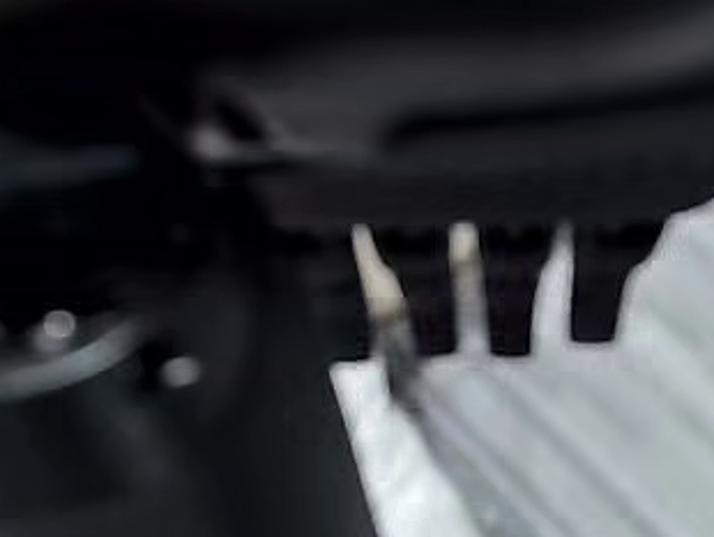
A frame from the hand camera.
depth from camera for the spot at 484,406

Measured from the camera, the spot at 484,406 is 0.646 m away.

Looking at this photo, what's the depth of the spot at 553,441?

The distance between the lens and the spot at 553,441 is 0.602 m.

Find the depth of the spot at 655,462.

Measured from the camera, the spot at 655,462 is 0.557 m away.

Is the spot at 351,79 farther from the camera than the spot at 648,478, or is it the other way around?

Looking at the spot at 351,79 and the spot at 648,478, the one further back is the spot at 648,478.

